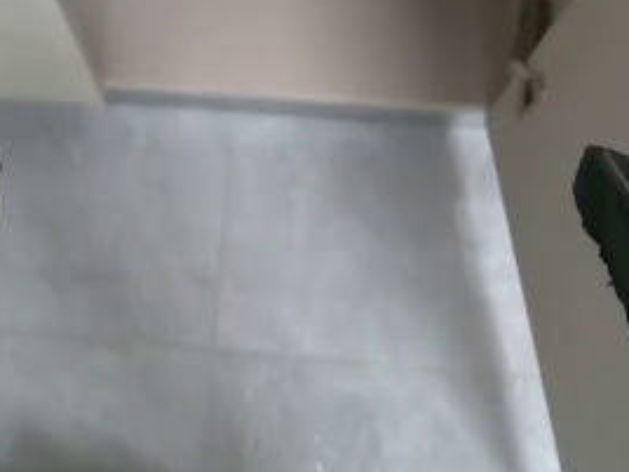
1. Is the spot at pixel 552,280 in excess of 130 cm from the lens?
no
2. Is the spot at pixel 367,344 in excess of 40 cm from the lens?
yes
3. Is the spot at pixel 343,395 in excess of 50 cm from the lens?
yes
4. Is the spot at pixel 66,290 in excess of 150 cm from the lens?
no
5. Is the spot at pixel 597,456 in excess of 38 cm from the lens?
yes
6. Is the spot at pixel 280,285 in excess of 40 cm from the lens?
yes
